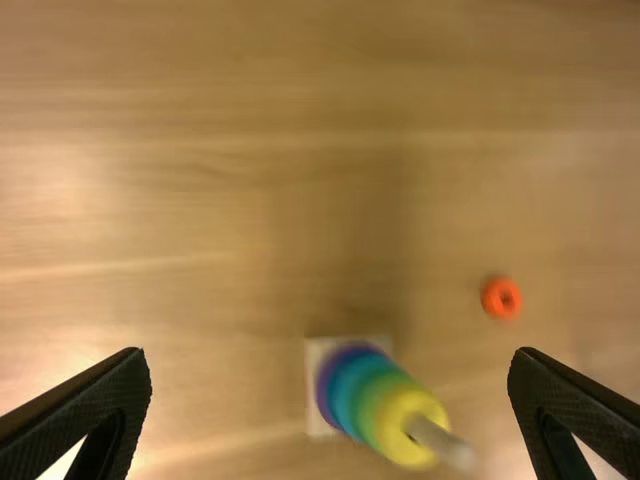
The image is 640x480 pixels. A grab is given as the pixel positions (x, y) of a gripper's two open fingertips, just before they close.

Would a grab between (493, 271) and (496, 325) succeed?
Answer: Yes

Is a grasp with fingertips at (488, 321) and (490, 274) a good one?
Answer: Yes

